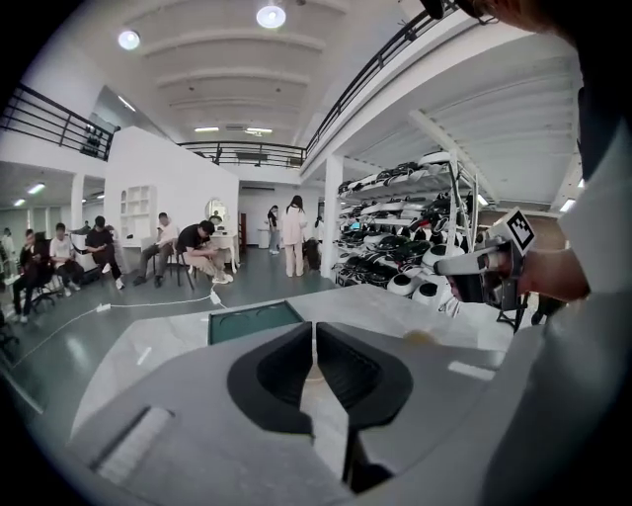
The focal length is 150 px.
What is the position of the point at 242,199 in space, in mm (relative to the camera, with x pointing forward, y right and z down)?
(5409, -2899, -1983)

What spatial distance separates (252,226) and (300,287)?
417.7cm

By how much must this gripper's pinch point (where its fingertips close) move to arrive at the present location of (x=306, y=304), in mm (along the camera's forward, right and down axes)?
(518, -48, 190)

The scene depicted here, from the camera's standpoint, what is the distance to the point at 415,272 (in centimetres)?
115.5

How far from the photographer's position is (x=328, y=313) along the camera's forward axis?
0.567m

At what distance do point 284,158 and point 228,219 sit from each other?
3.618 meters

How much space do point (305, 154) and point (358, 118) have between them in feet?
13.090

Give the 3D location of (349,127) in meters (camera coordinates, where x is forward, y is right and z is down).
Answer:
(1.925, 0.517, -1.890)

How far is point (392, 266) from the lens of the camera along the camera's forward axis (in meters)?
1.446

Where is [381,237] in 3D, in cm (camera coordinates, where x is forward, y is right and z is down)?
(187.8, 86.9, -15.3)

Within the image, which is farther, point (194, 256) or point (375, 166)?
point (375, 166)

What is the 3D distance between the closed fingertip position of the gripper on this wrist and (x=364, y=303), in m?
0.618

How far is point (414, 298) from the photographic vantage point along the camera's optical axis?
125.0 centimetres

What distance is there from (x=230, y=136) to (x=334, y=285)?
345.60 inches

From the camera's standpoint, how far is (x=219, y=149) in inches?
170.00

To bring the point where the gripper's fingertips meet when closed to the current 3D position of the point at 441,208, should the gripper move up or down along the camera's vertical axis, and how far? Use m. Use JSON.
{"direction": "up", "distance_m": 0.395}

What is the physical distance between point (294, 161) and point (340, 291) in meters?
5.826

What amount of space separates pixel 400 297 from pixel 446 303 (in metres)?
0.861

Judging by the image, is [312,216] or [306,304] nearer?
[306,304]

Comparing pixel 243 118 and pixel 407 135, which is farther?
pixel 243 118

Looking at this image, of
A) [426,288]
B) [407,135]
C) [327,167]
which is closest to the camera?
[426,288]

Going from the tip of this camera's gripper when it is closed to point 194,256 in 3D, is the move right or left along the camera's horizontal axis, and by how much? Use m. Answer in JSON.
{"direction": "left", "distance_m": 1.890}

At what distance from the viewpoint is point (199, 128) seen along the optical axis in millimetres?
5293

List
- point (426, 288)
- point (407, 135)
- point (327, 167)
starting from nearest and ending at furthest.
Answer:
point (426, 288), point (407, 135), point (327, 167)

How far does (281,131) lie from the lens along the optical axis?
6733 millimetres

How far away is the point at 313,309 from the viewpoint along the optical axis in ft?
1.935

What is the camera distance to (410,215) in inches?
49.99
